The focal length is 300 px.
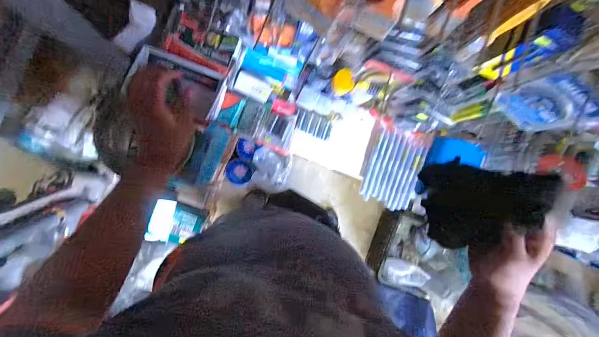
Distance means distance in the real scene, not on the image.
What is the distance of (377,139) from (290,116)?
0.339 meters

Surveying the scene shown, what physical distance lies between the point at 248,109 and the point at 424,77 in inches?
21.54

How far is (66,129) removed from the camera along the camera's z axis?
2.618 feet

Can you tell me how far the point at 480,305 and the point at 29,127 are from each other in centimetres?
102.0

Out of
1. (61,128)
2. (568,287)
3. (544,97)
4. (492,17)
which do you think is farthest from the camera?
(568,287)

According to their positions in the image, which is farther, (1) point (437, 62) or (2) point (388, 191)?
(2) point (388, 191)

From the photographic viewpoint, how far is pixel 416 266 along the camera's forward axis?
1313 millimetres

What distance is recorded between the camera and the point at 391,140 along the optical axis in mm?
1103

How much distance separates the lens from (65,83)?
75.3 centimetres

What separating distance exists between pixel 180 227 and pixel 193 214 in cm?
5.8

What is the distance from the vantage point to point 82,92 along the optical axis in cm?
77.9

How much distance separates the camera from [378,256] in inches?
55.02

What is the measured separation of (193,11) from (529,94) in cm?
86.0

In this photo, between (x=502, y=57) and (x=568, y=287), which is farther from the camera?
(x=568, y=287)

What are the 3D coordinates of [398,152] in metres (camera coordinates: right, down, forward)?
(0.365, -0.061, 1.112)

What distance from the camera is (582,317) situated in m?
1.172

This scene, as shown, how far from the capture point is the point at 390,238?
4.476 ft

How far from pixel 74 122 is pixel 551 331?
1831 mm

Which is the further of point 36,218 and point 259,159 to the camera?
point 259,159

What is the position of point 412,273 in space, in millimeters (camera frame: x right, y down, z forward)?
(473, 441, 1265)

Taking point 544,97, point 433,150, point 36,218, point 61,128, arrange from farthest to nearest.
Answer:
point 433,150
point 61,128
point 36,218
point 544,97

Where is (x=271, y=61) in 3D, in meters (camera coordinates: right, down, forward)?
(-0.091, -0.345, 0.969)

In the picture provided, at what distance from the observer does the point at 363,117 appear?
1.365 meters
